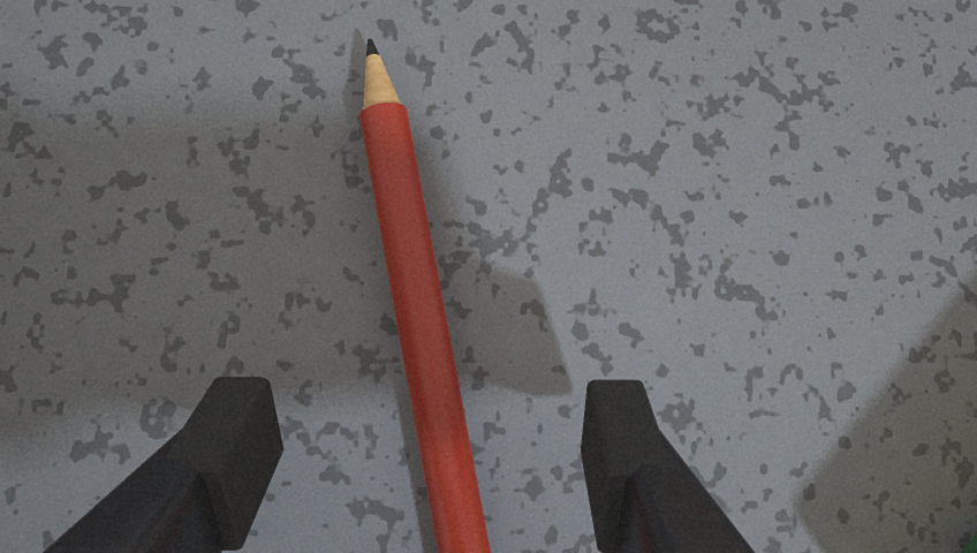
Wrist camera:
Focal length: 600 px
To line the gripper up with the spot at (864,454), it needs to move 0.082 m to the right.
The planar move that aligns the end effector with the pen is 0.002 m to the left and 0.011 m up.
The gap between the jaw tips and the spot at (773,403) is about 0.067 m.
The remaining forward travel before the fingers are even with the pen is 0.013 m.
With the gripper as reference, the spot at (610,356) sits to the right.
